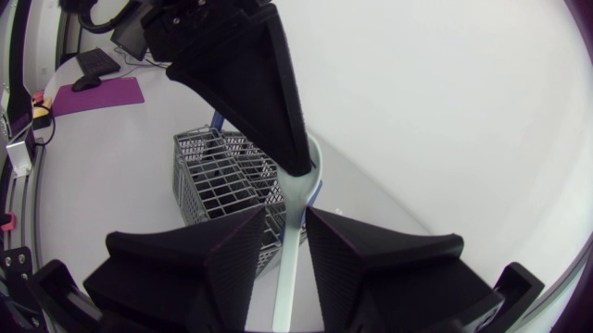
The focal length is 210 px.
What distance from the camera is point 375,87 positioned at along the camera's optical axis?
64.0cm

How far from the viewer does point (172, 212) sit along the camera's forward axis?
12.47 inches

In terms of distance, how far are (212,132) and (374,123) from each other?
0.544 m

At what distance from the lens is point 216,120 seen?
0.321 m

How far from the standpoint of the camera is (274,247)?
21.5 cm

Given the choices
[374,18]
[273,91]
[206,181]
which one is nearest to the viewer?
[273,91]

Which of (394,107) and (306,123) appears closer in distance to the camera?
(394,107)

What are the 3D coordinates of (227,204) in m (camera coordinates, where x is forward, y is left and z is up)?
(0.230, 0.069, -0.056)

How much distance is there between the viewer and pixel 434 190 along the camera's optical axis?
0.562m

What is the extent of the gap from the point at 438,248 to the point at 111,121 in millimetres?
635

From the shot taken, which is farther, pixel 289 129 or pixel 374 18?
pixel 374 18

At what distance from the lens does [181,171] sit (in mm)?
281

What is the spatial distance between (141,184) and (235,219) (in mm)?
356

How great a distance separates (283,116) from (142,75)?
90.6cm

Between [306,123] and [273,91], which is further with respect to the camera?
[306,123]

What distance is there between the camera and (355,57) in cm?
66.3

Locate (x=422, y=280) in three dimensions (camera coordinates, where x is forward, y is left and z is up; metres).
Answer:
(0.033, -0.029, -0.027)

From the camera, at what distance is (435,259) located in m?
0.036

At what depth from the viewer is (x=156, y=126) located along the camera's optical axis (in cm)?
47.6

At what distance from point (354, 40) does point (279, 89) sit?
0.730m

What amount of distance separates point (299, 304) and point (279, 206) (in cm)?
16.9

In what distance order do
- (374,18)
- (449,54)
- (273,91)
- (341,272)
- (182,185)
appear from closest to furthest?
(341,272) < (273,91) < (182,185) < (449,54) < (374,18)

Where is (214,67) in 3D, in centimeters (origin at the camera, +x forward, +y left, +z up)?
(7.0, 2.7, 3.3)
